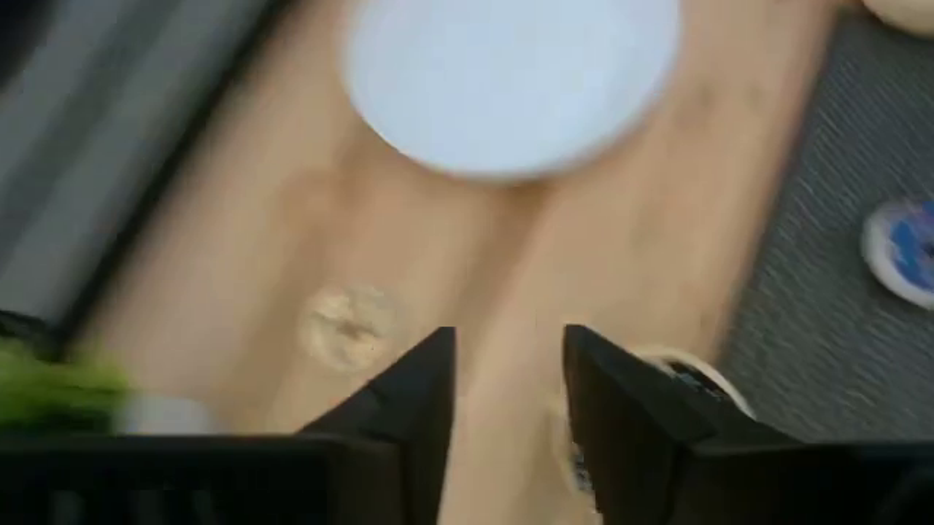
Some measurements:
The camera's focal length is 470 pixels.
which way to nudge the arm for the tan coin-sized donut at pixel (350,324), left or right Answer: Left.
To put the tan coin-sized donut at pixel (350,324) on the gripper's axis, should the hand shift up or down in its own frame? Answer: Down.
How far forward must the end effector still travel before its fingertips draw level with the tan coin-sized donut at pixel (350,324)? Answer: About 13.2 cm.
